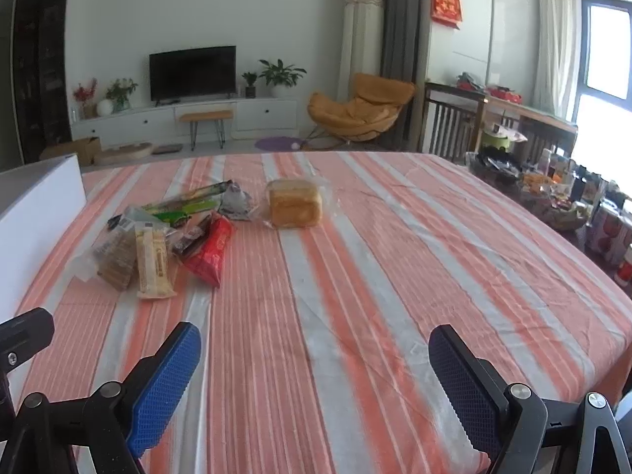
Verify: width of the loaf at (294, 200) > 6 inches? no
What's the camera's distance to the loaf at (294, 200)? around 40.1 centimetres
